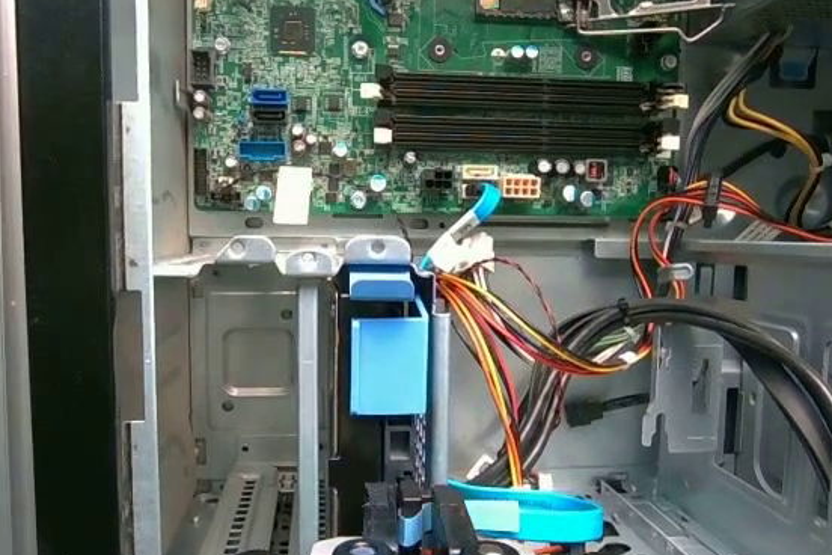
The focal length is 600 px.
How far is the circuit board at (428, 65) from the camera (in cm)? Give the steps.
Actual span ≈ 23.9 cm
Edges: (193, 65), (677, 65)
Apparent span = 677 − 193 = 484 px
Depth = focal length × actual span ÷ apparent span = 600 × 23.9 ÷ 484 = 29.6 cm
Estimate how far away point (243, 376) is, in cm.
31.0
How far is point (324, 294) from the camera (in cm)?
16.3
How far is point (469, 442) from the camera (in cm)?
32.5
